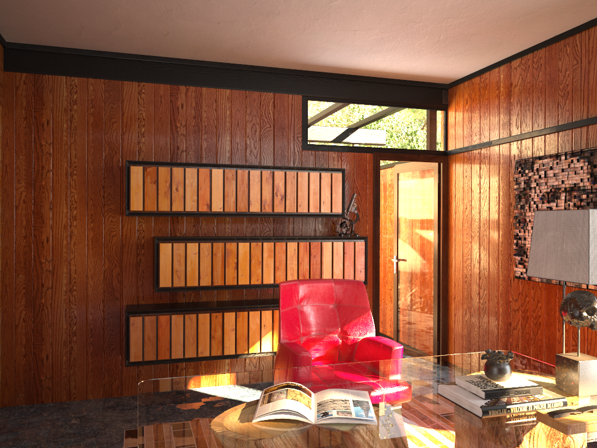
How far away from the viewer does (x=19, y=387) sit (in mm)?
3690

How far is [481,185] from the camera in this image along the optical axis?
4.25 meters

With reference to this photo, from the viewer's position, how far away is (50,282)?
3746mm

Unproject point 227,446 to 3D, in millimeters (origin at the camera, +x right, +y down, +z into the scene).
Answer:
(-214, 673, 1564)

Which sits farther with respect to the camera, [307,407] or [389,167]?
[389,167]

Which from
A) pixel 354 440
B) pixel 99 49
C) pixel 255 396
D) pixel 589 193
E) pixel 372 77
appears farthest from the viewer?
pixel 372 77

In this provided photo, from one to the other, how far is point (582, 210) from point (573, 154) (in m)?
1.59

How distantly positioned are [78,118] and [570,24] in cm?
342

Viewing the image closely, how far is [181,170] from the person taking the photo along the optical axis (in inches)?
146

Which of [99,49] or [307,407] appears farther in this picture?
[99,49]

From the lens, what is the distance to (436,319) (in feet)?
15.7

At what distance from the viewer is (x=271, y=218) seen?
4236 mm

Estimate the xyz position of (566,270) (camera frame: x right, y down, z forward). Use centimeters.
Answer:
(102, 18, 197)

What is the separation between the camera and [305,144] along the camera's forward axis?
4328mm

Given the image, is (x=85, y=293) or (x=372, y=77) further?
(x=372, y=77)

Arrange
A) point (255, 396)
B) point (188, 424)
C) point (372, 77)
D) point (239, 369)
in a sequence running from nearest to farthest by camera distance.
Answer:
1. point (188, 424)
2. point (255, 396)
3. point (239, 369)
4. point (372, 77)

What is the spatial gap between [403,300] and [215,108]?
266cm

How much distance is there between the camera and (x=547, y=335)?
3568 mm

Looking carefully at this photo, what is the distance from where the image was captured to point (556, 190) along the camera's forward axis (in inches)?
134

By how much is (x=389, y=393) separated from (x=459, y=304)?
2.70m

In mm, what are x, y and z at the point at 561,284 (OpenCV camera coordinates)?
(1713, 393, 3366)

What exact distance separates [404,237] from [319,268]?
151 centimetres

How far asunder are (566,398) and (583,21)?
242 cm
